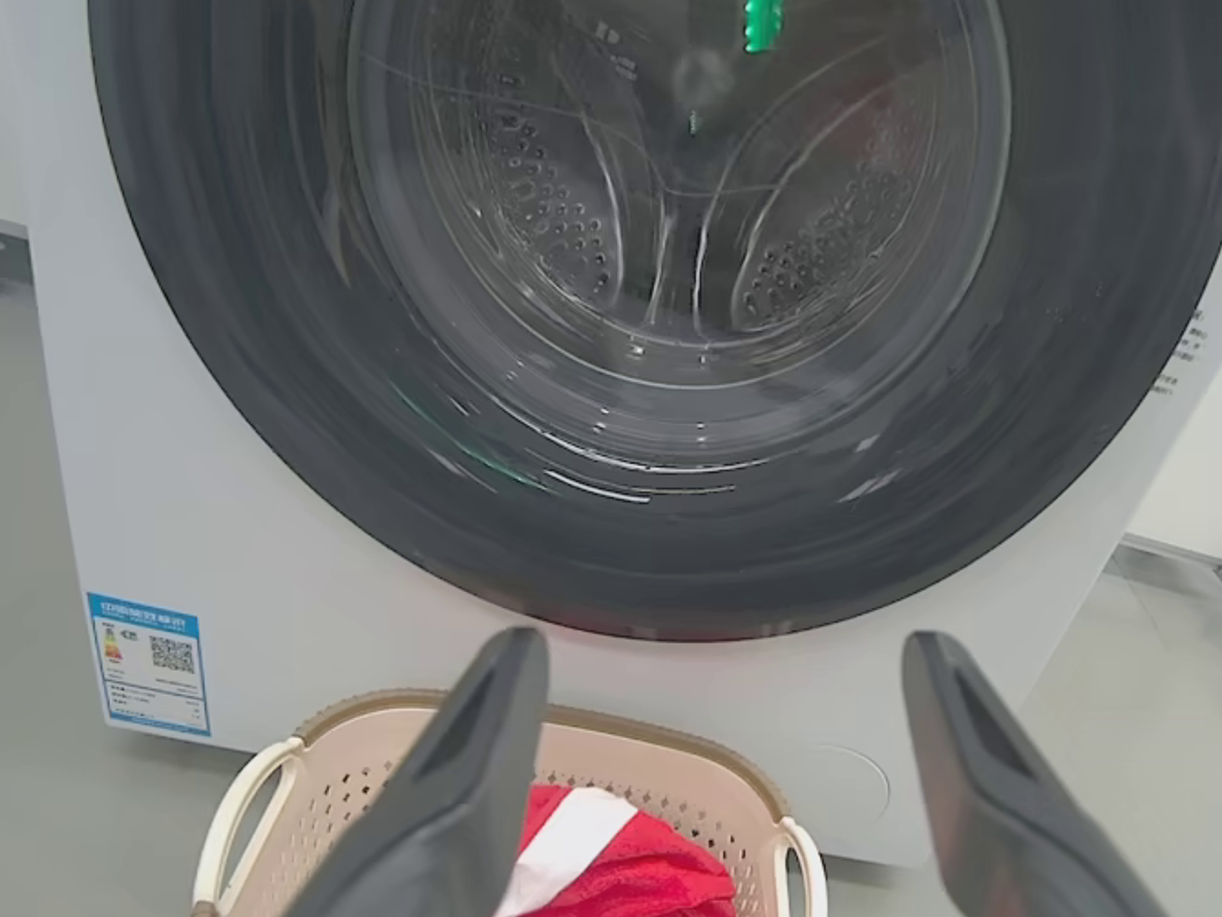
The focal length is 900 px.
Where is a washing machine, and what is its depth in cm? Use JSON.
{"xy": [174, 528], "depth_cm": 50.2}
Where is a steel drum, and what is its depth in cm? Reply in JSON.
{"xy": [667, 216], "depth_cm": 44.8}
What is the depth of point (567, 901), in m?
0.45
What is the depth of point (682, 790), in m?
0.53
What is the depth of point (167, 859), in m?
0.50
